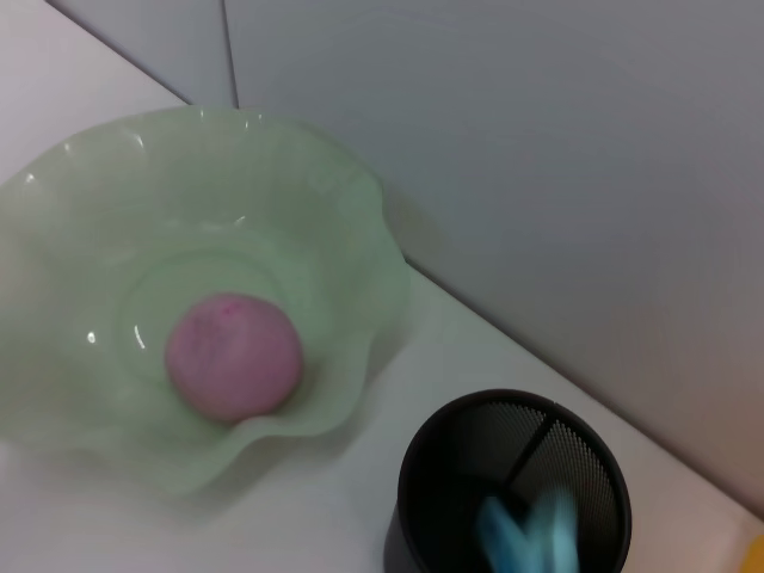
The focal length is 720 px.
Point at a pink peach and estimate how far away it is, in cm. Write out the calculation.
Position in the image: (233, 356)
Edge pixels: (180, 319), (289, 396)
Apparent size = sqrt((289 - 180)^2 + (396 - 319)^2) = 133 px
True size ≈ 6.6 cm
Depth = focal length * true size / apparent size = 720 * 6.6 / 133 = 35.7 cm
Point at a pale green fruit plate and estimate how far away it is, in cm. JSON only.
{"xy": [72, 191], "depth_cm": 39.2}
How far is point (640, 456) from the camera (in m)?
0.380
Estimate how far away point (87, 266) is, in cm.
40.2
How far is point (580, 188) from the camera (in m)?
0.307
